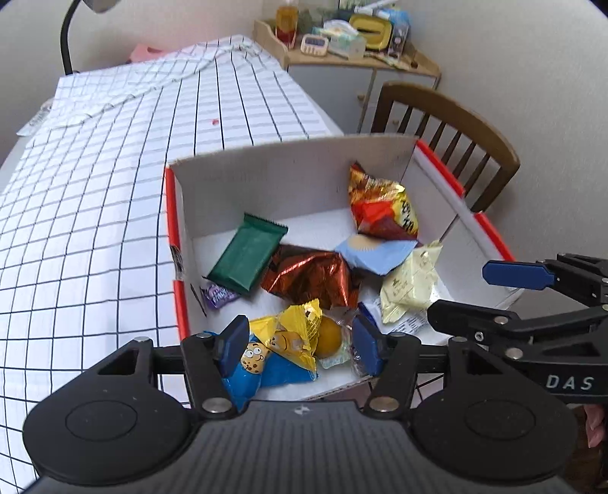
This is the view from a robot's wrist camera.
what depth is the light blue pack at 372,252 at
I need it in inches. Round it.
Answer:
11 inches
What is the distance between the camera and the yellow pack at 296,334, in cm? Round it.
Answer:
19 centimeters
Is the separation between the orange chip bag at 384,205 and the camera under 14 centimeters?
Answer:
no
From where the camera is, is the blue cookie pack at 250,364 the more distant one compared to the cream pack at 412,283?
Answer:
no
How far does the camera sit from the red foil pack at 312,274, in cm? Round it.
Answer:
25 centimeters
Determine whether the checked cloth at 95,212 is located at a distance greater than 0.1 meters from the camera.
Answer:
yes
